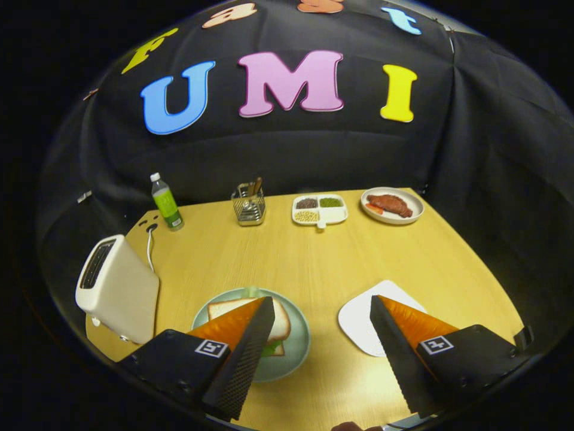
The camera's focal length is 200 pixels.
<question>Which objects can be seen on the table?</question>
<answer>A toaster, a bottle, a wire basket holding utensils, a divided dish, a bowl of food, a sandwich on a plate and an empty white plate are visible.</answer>
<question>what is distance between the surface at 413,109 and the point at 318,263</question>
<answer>75.9 cm.</answer>
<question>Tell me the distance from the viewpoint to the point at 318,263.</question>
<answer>40.4 cm.</answer>
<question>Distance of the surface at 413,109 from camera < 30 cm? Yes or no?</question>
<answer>No.</answer>
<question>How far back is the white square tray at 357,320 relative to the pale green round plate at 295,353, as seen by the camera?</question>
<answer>4.1 cm.</answer>
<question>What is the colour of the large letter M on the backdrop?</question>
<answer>Pinkish purple.</answer>
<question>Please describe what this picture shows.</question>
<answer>A gripper with two dark fingers is positioned above a wooden-topped table set with food and kitchen items, in front of a black backdrop decorated with colourful letters.</answer>
